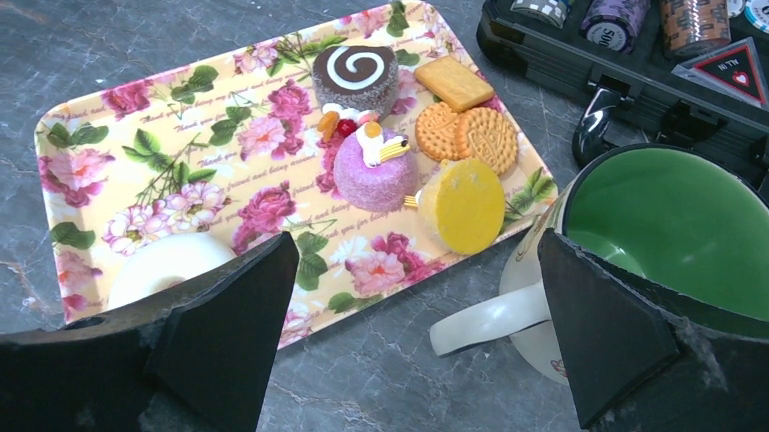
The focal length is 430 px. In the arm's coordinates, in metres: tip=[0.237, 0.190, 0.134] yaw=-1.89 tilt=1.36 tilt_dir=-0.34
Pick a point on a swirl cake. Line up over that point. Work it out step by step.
Swirl cake: pixel (354, 69)
Spot straight below the gripper: (403, 314)
Offset right in the picture ≈ -0.037 m
Offset up in the picture ≈ 0.153 m
Picture right, in the arm's axes = (cos(yaw), sin(yaw)) = (cos(-1.89), sin(-1.89)) = (-0.314, -0.949)
Picture up, in the arm's axes = (-sin(yaw), cos(yaw)) = (0.949, -0.314)
Move = offset right × picture right + offset up × picture up = -0.037 × (-0.314, -0.949) + 0.153 × (0.949, -0.314) = (0.157, -0.013) m
New position = tip + move = (0.237, 0.190) + (0.157, -0.013) = (0.394, 0.177) m
Distance to move = √(0.157² + (-0.013)²) = 0.158 m
Already lined up (within 0.02 m)? 0.158 ≥ 0.02, so no
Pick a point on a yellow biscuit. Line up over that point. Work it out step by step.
Yellow biscuit: pixel (446, 76)
Spot straight below the gripper: (403, 314)
Offset right in the picture ≈ 0.028 m
Offset up in the picture ≈ 0.168 m
Picture right, in the arm's axes = (cos(yaw), sin(yaw)) = (cos(-1.89), sin(-1.89)) = (-0.314, -0.949)
Picture up, in the arm's axes = (-sin(yaw), cos(yaw)) = (0.949, -0.314)
Move = offset right × picture right + offset up × picture up = 0.028 × (-0.314, -0.949) + 0.168 × (0.949, -0.314) = (0.151, -0.079) m
New position = tip + move = (0.237, 0.190) + (0.151, -0.079) = (0.388, 0.111) m
Distance to move = √(0.151² + (-0.079)²) = 0.170 m
Already lined up (within 0.02 m)? 0.170 ≥ 0.02, so no
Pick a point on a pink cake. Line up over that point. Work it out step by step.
Pink cake: pixel (375, 187)
Spot straight below the gripper: (403, 314)
Offset right in the picture ≈ -0.019 m
Offset up in the picture ≈ 0.072 m
Picture right, in the arm's axes = (cos(yaw), sin(yaw)) = (cos(-1.89), sin(-1.89)) = (-0.314, -0.949)
Picture up, in the arm's axes = (-sin(yaw), cos(yaw)) = (0.949, -0.314)
Move = offset right × picture right + offset up × picture up = -0.019 × (-0.314, -0.949) + 0.072 × (0.949, -0.314) = (0.074, -0.005) m
New position = tip + move = (0.237, 0.190) + (0.074, -0.005) = (0.311, 0.185) m
Distance to move = √(0.074² + (-0.005)²) = 0.074 m
Already lined up (within 0.02 m)? 0.074 ≥ 0.02, so no
